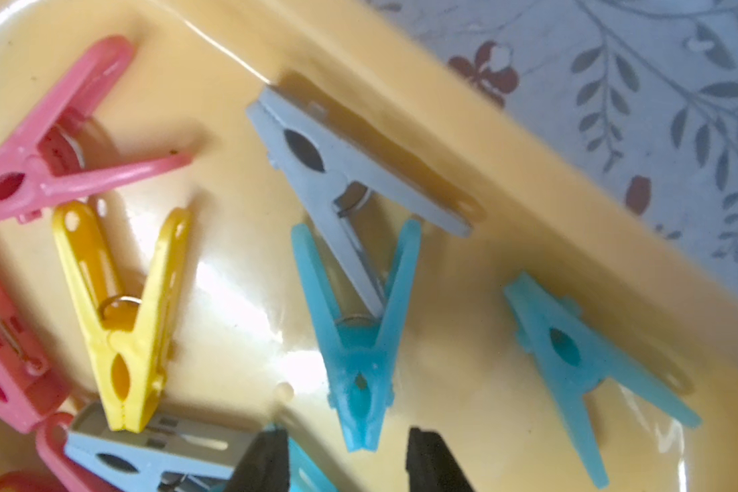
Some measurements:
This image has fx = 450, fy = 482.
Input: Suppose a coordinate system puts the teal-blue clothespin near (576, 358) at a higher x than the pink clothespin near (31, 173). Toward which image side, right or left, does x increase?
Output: right
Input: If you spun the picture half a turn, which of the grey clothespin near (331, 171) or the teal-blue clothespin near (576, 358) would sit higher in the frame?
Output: the teal-blue clothespin
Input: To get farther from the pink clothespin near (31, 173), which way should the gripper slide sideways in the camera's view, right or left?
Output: right
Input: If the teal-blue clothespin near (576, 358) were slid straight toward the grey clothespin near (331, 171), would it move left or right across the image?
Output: left
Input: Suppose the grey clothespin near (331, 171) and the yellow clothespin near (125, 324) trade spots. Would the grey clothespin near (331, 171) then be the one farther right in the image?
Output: no
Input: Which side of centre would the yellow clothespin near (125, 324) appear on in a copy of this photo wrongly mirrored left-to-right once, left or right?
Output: right
